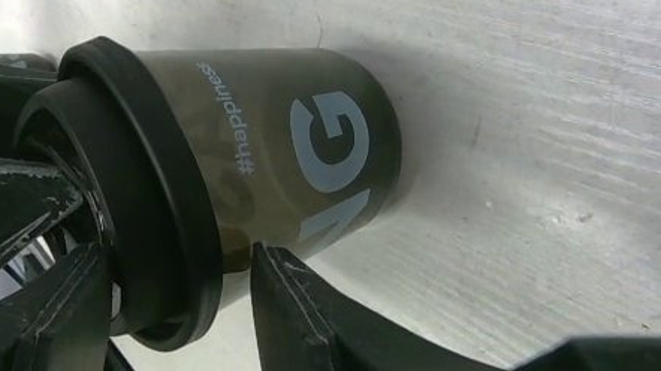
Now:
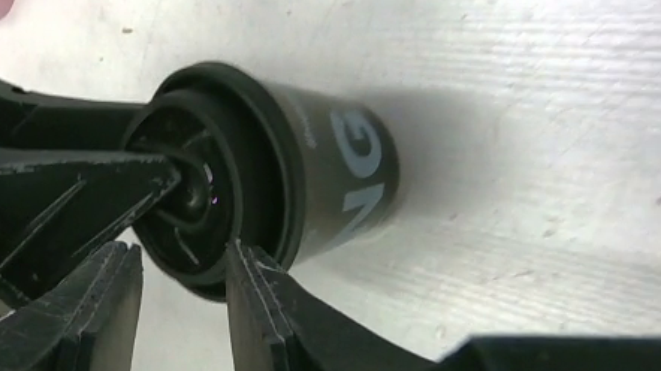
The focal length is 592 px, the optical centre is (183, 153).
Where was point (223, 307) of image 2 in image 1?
hidden
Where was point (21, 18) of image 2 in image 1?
out of view
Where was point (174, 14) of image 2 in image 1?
out of view
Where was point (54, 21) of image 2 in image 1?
out of view
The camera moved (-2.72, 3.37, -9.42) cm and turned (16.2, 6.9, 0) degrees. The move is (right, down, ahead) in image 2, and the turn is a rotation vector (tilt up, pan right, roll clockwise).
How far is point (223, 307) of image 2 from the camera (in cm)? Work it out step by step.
Match in image 1: hidden, so can't triangulate
Depth ≈ 35.5 cm
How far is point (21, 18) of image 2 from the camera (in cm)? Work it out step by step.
Match in image 1: out of view, so can't triangulate
Depth ≈ 55.3 cm
